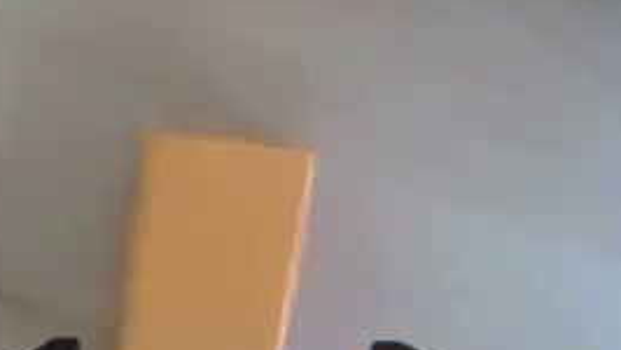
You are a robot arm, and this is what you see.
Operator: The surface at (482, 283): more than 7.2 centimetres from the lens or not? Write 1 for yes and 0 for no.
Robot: 1
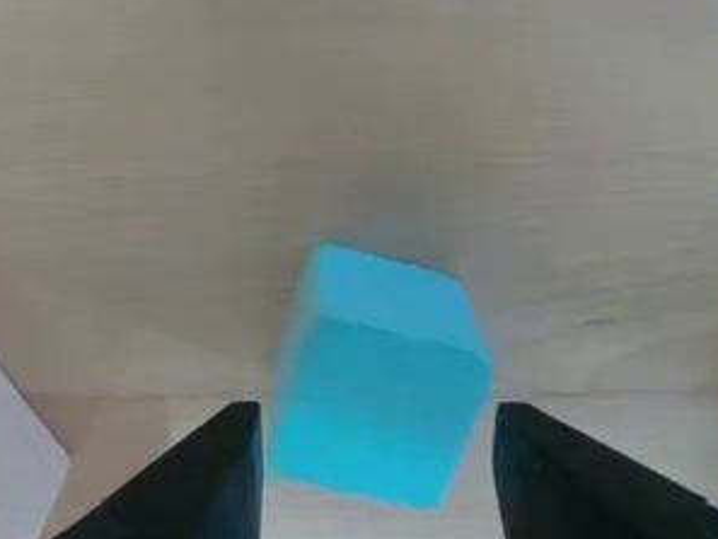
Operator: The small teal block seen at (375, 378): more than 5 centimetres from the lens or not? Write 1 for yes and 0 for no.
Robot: 1
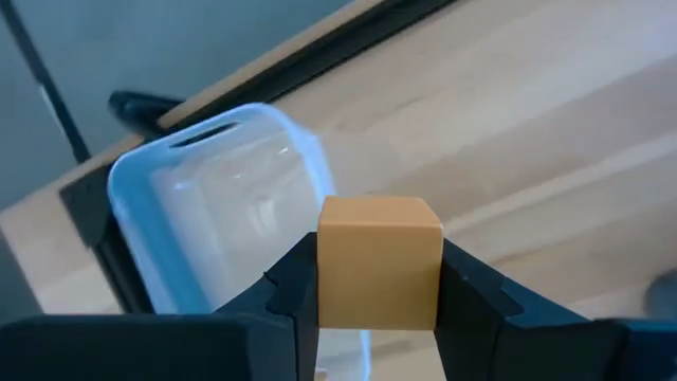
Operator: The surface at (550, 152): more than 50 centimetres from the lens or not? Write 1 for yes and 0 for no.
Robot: 0
